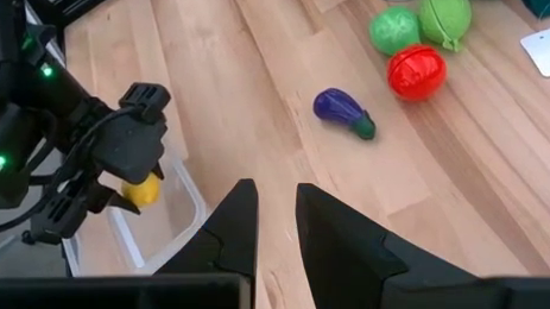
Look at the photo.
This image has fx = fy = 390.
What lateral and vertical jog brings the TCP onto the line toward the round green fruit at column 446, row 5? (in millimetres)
right by 207, up by 41

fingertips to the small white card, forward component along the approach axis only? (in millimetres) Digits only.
282

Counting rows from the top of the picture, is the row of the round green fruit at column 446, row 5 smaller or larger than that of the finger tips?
smaller

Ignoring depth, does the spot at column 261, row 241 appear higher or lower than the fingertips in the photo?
lower

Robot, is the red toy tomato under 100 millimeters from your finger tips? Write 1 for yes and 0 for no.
0

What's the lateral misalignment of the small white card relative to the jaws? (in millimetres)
right by 297

